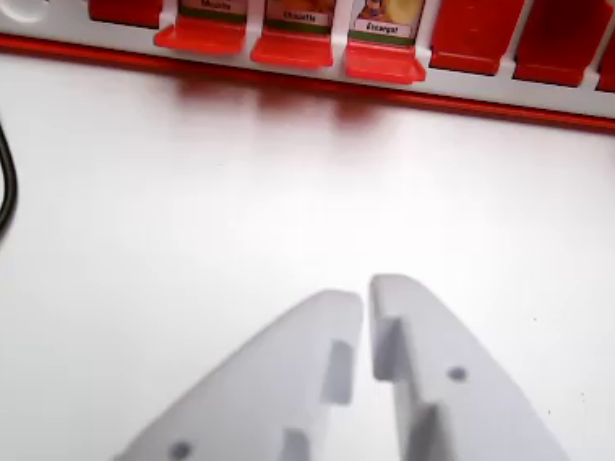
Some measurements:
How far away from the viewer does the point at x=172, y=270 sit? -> About 0.209 m.
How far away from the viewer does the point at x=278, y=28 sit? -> About 0.208 m.
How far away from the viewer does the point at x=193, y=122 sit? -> About 0.219 m.
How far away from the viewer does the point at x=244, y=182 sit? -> About 0.216 m.
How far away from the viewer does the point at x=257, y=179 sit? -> About 0.217 m.
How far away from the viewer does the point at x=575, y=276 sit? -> About 0.217 m.
